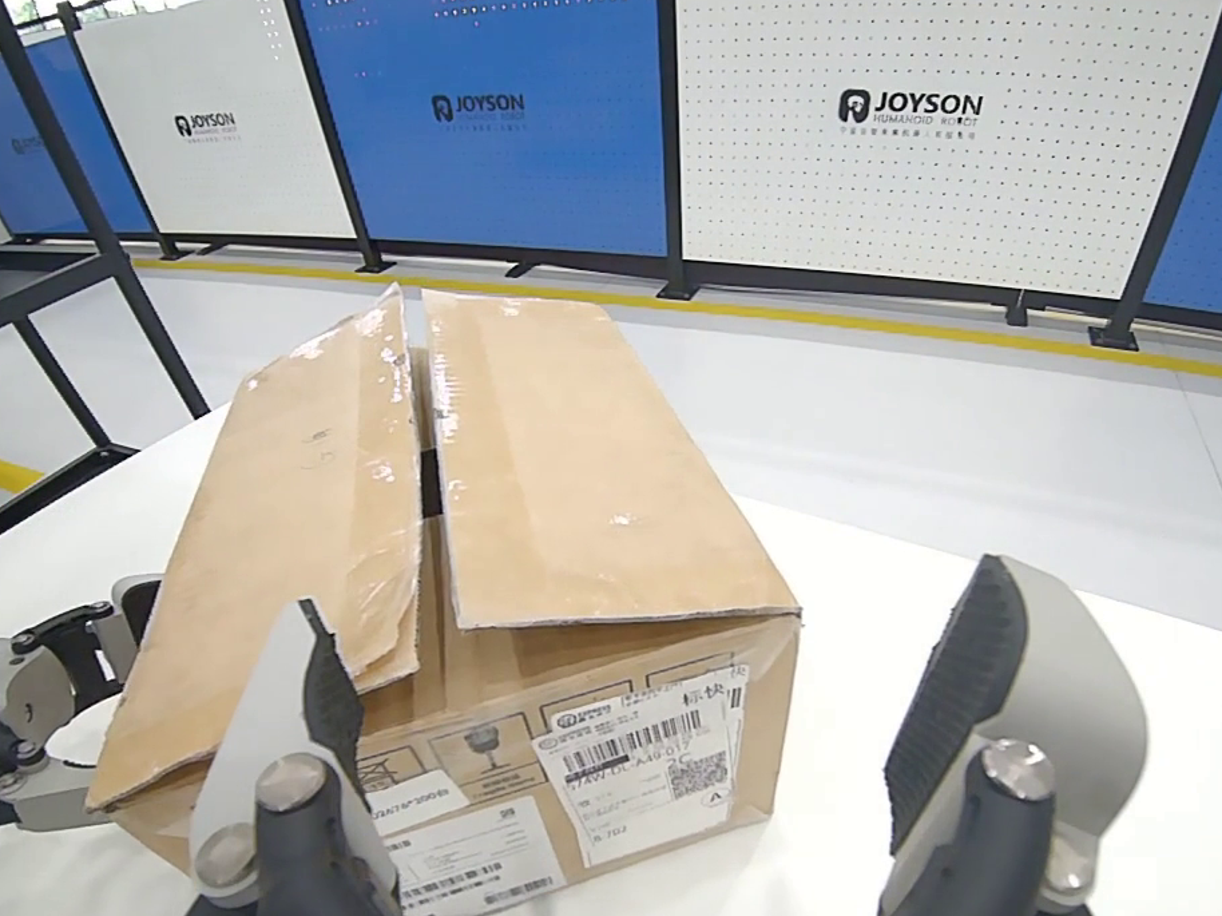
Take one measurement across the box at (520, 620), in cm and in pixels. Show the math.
True size ≈ 27.3 cm
Edge pixels: (182, 534), (791, 689)
Size in the image = √((791 − 182)² + (689 − 534)²) = 628 px
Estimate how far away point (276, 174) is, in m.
2.730
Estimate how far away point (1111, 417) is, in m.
1.626
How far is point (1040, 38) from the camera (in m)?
1.674
